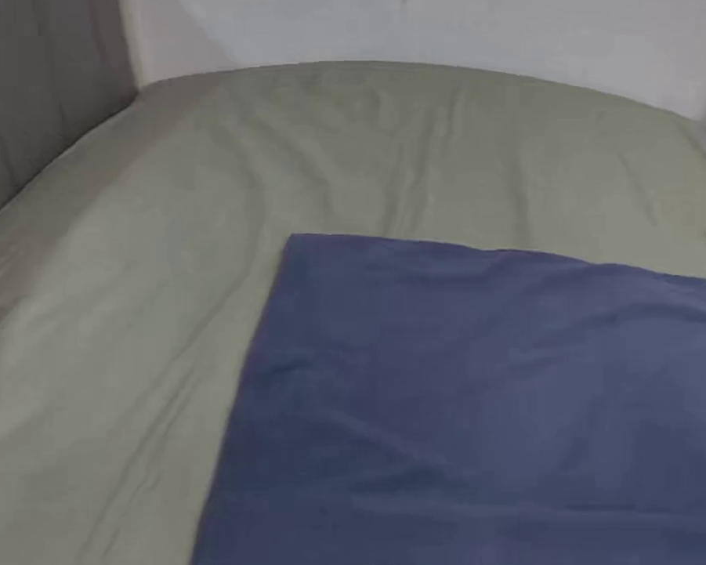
Estimate the camera's range to the spot at pixel (561, 107). In cm, please. Reply in plain English.

Maybe 73.0cm.

Please determine whether the spot at pixel (234, 558) is closer to the camera than the spot at pixel (81, 363). Write 1 for yes and 0 for no.

1

Which is farther from the spot the photo was taken from, the spot at pixel (573, 208) or the spot at pixel (61, 514)? Reply in plain English.

That's the spot at pixel (573, 208).

Under 30cm from the camera, the spot at pixel (617, 118)? Write 1 for yes and 0 for no.

0

please estimate depth for the spot at pixel (104, 370)
In cm, please. Reply in plain English.

27.7cm.

